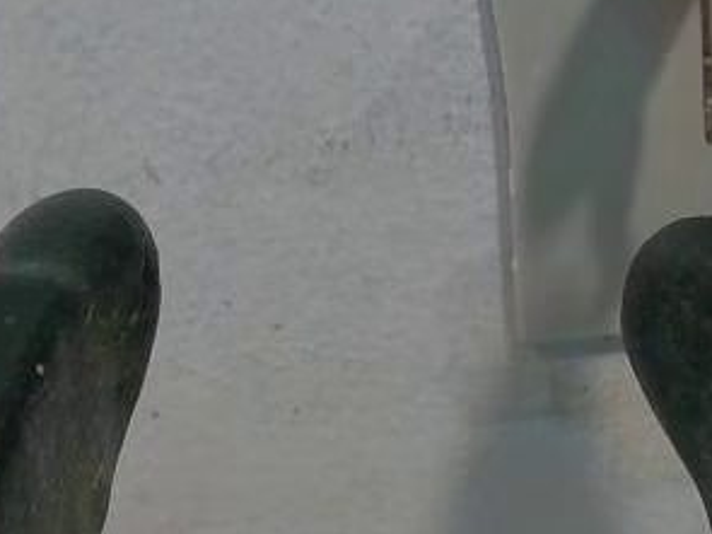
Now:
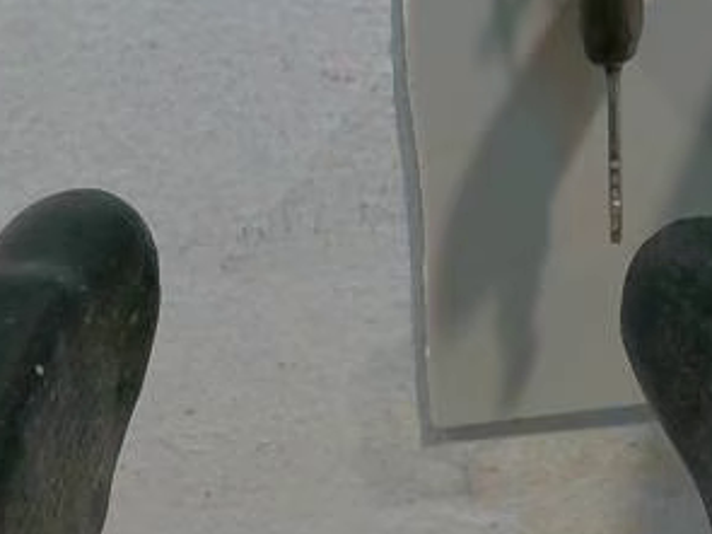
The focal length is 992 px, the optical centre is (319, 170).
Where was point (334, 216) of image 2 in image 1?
[418, 127]
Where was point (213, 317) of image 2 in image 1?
[300, 231]
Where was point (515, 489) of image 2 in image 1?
[607, 410]
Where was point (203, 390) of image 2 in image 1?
[291, 305]
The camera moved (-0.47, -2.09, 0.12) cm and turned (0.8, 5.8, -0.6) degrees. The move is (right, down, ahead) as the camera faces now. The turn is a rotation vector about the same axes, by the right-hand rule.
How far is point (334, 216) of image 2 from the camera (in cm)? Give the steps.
Match in image 1: (418, 127)
Lens distortion: small
With the camera's turn undone = (418, 127) rotated by (-0.8, -5.8, 0.6) degrees = (318, 142)
Parallax in y = 142 − 216 = -74 px
Pixels from centre = 142 − 170 = -28 px
Depth = (focal length × move down − pixels from centre × move ahead) ÷ parallax = (992 × (-2.09) − (-28) × 0.12) ÷ (-74) = (-2073.28 − (-3.36)) ÷ (-74) = -2069.92 ÷ (-74) = 28.0 cm
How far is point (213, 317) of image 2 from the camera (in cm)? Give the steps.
Match in image 1: (300, 231)
Lens distortion: small
With the camera's turn undone = (300, 231) rotated by (-0.8, -5.8, 0.6) degrees = (198, 245)
Parallax in y = 245 − 317 = -72 px
Pixels from centre = 245 − 170 = 75 px
Depth = (focal length × move down − pixels from centre × move ahead) ÷ parallax = (992 × (-2.09) − 75 × 0.12) ÷ (-72) = (-2073.28 − 9) ÷ (-72) = -2082.28 ÷ (-72) = 28.9 cm
